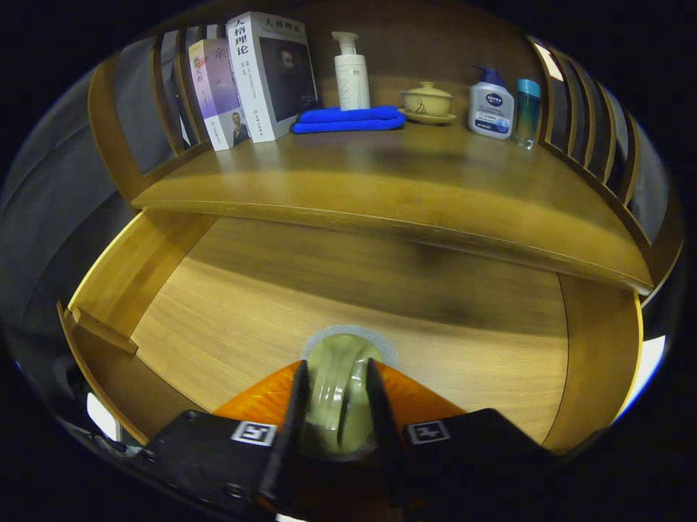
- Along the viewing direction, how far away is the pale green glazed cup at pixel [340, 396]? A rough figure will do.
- 108 millimeters
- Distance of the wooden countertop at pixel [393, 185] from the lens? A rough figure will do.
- 138 millimeters
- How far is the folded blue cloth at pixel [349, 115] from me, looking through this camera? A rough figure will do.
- 236 millimeters
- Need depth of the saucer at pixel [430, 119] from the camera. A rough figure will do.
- 255 millimeters
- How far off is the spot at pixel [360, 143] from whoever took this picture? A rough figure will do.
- 204 millimeters
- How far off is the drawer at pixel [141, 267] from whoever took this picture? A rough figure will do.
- 206 millimeters
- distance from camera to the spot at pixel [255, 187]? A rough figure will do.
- 156 millimeters
